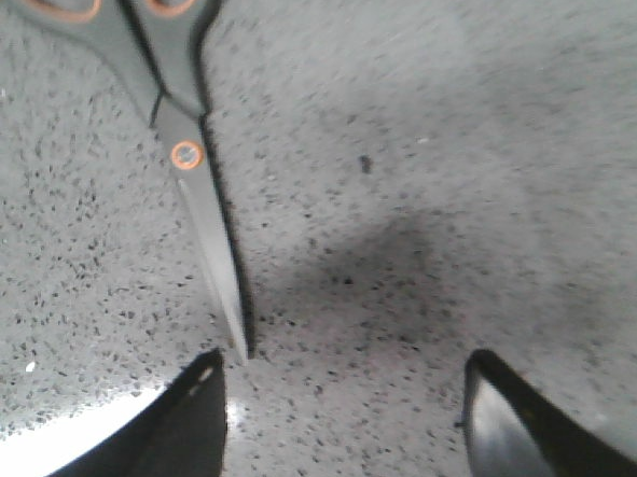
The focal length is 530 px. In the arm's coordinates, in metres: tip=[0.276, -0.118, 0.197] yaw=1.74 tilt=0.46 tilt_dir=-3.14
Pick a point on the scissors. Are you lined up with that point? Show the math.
Scissors: pixel (147, 38)
Where the gripper would land: (330, 348)
Offset right in the picture ≈ -0.068 m
Offset up in the picture ≈ 0.122 m
Picture right, in the arm's axes = (cos(yaw), sin(yaw)) = (cos(1.74), sin(1.74)) = (-0.168, 0.986)
Picture up, in the arm's axes = (-sin(yaw), cos(yaw)) = (-0.986, -0.168)
Move = offset right · picture right + offset up · picture up = -0.068 · (-0.168, 0.986) + 0.122 · (-0.986, -0.168) = (-0.109, -0.088) m
Goal = tip + move = (0.276, -0.118) + (-0.109, -0.088) = (0.167, -0.206) m
Length of the move = √((-0.109)² + (-0.088)²) = 0.140 m
Lined up (within 0.02 m)? 0.140 ≥ 0.02, so no
